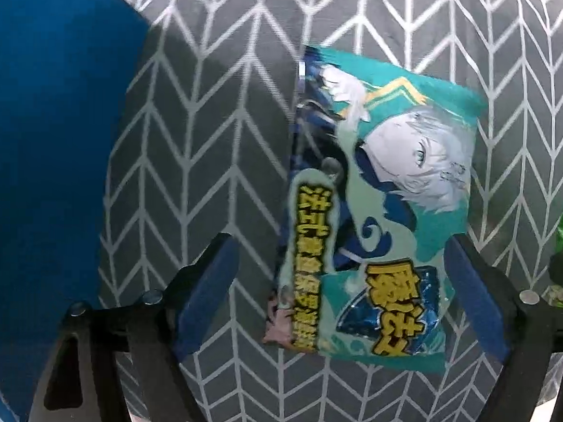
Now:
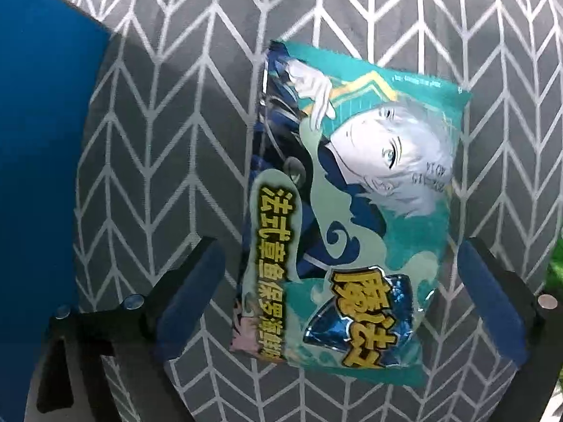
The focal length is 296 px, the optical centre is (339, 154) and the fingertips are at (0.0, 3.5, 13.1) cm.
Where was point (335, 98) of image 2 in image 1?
[368, 101]
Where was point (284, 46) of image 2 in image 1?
[319, 51]
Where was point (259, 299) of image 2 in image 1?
[296, 291]
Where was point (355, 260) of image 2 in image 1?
[388, 253]
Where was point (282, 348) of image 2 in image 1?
[315, 337]
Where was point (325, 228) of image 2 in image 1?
[360, 223]
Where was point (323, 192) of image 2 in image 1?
[359, 190]
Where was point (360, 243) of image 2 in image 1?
[392, 237]
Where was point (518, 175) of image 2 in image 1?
[534, 179]
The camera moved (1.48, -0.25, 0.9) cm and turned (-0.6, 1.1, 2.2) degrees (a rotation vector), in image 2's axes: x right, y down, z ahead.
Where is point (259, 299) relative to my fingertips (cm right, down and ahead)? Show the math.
Match in image 1: (296, 291)
Lens distortion: too large to triangulate
Estimated depth ≈ 11.3 cm
Right of the camera ≈ -3.4 cm
Down from the camera ≈ 6.2 cm
Offset = (right, down, depth) − fingertips = (-3.4, 6.2, 11.3) − (0.0, 3.5, 13.1) = (-3.4, 2.7, -1.8) cm
If I closed now, would that point be between the fingertips? no
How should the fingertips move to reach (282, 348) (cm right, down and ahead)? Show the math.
Match in image 1: (315, 337)
Lens distortion: too large to triangulate
Estimated depth ≈ 11.2 cm
Right of the camera ≈ -2.6 cm
Down from the camera ≈ 8.8 cm
Offset = (right, down, depth) − fingertips = (-2.6, 8.8, 11.2) − (0.0, 3.5, 13.1) = (-2.6, 5.3, -1.9) cm
If I closed now, would that point be between the fingertips? no
